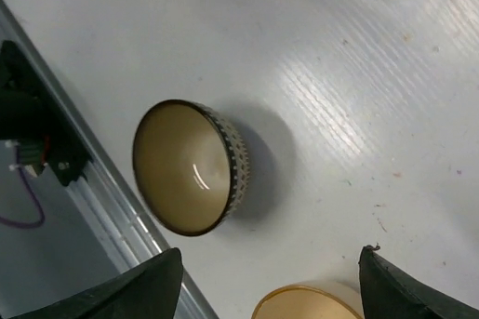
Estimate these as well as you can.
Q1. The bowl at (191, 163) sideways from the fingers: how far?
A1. The left-right offset of the bowl at (191, 163) with respect to the end effector is 0.083 metres to the left.

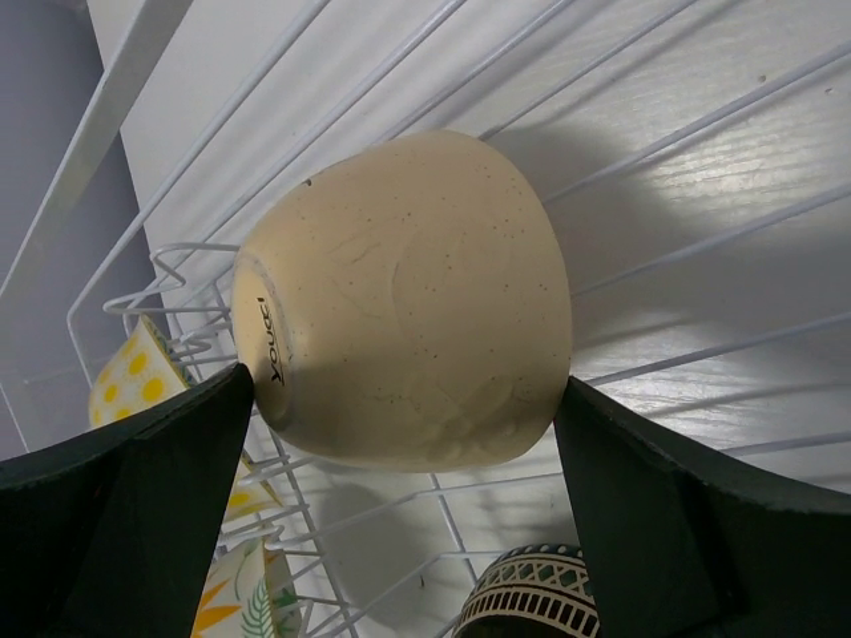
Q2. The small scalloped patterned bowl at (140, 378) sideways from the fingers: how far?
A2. The left-right offset of the small scalloped patterned bowl at (140, 378) with respect to the end effector is 0.116 metres to the left.

